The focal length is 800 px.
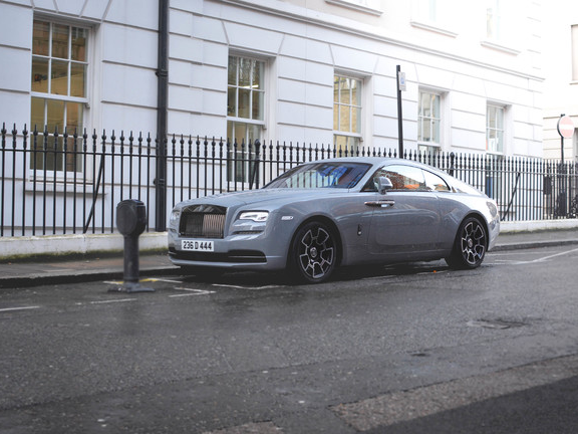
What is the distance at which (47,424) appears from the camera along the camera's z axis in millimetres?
3720

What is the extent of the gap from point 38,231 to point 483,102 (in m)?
13.2

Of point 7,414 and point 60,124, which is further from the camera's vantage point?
point 60,124

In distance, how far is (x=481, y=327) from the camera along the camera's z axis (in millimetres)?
6248

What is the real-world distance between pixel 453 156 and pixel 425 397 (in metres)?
13.6

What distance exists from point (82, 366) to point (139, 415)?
116 cm

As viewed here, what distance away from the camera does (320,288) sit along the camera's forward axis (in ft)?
28.6

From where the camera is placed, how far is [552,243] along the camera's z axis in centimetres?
1637

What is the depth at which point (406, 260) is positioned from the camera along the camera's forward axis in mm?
10193

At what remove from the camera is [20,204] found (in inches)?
476

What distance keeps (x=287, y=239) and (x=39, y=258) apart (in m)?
4.28

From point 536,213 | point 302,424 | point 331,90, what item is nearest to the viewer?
point 302,424

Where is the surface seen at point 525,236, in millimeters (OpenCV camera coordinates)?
(5423, 449, 18462)

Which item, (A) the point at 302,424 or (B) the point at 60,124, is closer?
(A) the point at 302,424

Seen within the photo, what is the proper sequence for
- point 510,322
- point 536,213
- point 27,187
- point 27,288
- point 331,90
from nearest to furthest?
point 510,322, point 27,288, point 27,187, point 331,90, point 536,213

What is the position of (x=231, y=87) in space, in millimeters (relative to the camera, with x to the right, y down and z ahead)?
(-1115, -2492, 15556)

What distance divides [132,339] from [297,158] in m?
8.46

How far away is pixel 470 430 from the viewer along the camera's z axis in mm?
3647

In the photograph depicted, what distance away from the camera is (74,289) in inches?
348

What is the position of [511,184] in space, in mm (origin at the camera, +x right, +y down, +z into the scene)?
(5575, -818, 20181)

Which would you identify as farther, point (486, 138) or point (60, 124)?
point (486, 138)

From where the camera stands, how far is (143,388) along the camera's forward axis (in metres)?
4.37

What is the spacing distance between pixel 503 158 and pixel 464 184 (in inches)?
412
